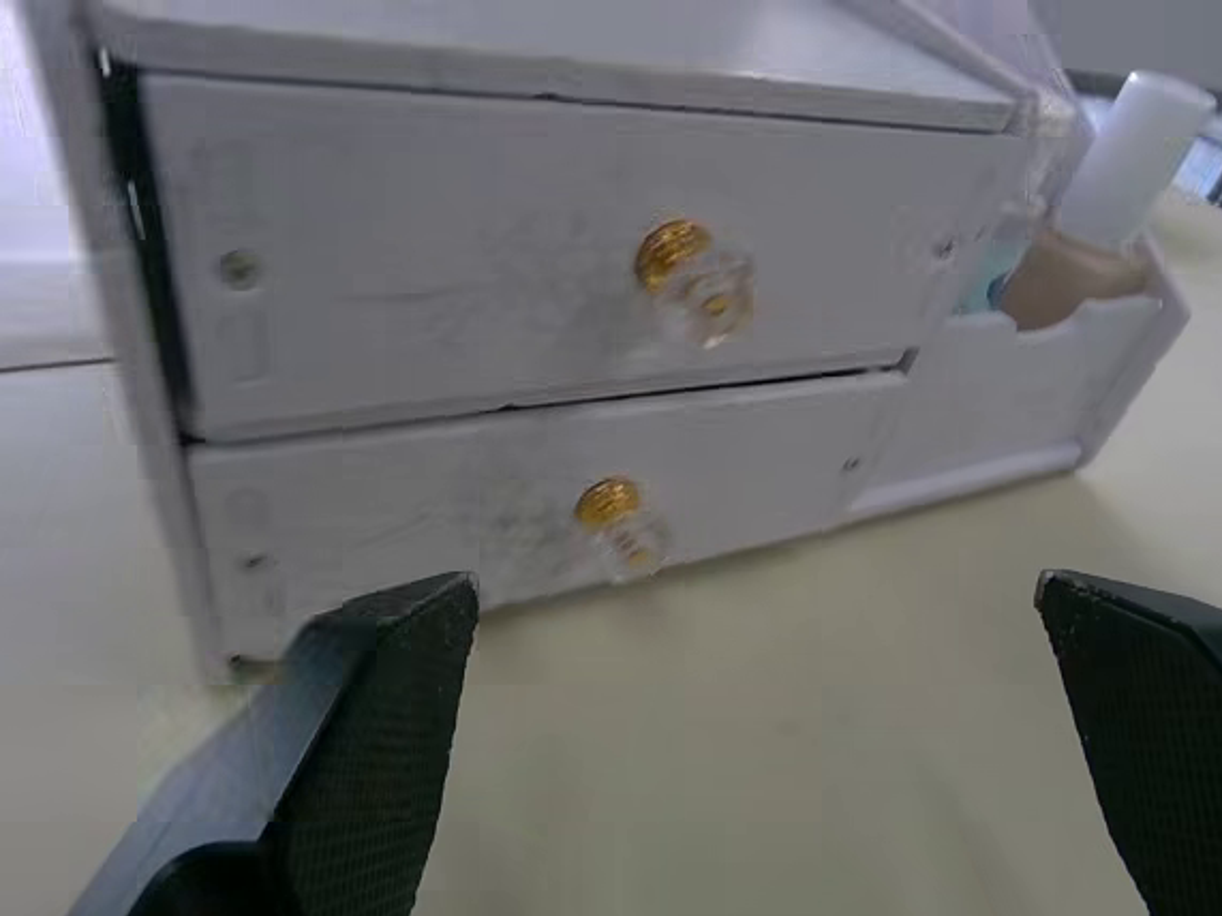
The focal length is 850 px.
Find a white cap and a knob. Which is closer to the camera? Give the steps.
White cap: at (1158, 116), depth ≈ 22.4 cm
Knob: at (696, 283), depth ≈ 14.5 cm
Compare the depths: 14.5 < 22.4
Answer: knob
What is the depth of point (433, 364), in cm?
13.6
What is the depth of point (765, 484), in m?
0.203
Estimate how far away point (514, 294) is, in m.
0.135
